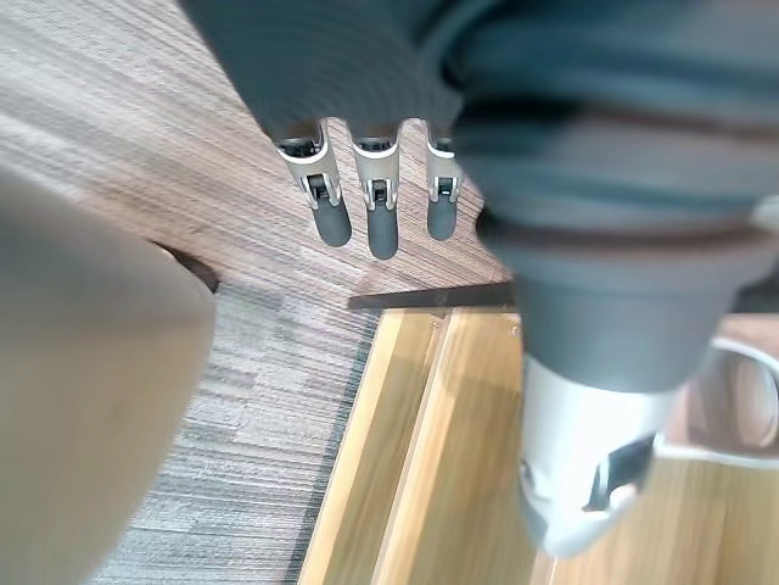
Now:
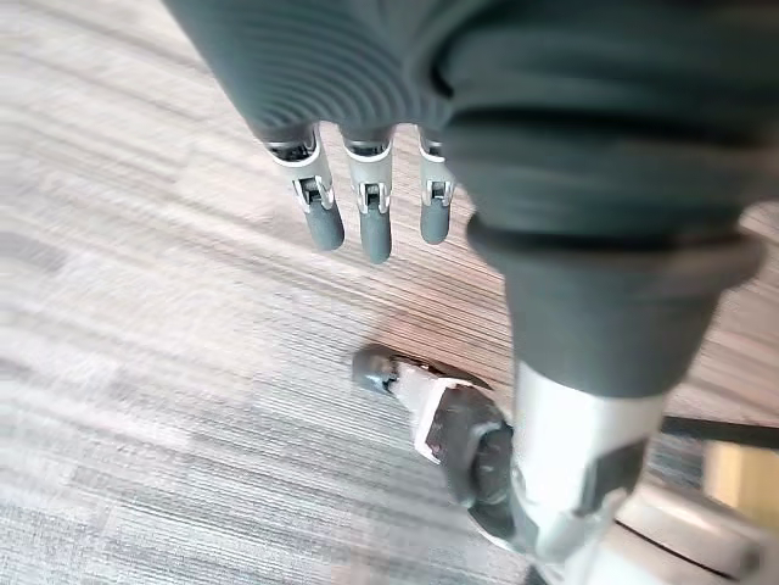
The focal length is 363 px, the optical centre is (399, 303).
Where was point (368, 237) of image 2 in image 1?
moved
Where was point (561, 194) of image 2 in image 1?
on the gripper
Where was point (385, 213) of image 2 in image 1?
moved
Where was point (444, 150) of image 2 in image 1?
on the gripper
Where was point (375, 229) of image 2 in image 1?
moved
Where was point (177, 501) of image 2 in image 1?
out of view
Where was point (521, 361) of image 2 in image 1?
on the gripper
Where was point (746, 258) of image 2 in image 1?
on the gripper
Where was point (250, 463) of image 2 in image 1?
out of view
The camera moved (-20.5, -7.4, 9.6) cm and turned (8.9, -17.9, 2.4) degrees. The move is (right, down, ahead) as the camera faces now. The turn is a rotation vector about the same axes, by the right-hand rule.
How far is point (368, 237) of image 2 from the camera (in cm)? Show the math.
Same point in image 1: it moved, so can't triangulate
Estimated depth ~ 17.3 cm
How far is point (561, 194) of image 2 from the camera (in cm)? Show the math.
Same point in image 1: it moves with the camera, so can't triangulate
Estimated depth ~ 4.6 cm
